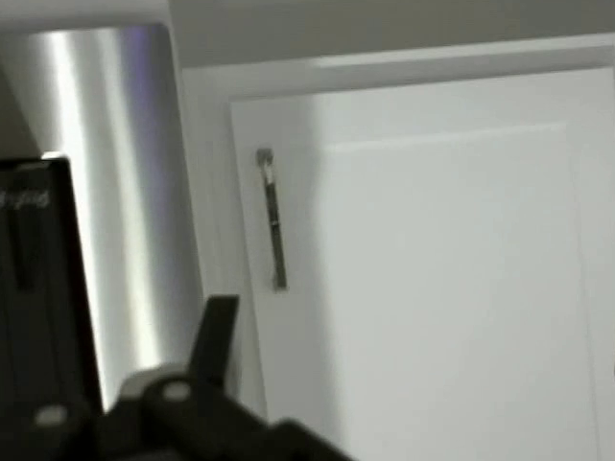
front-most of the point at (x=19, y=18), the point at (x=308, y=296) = The point at (x=19, y=18).
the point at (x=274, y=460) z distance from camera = 9 cm.
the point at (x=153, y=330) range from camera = 44 cm.
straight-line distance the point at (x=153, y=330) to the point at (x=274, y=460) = 36 cm.
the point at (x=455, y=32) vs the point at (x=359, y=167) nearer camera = The point at (x=359, y=167).
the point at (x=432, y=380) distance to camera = 77 cm.
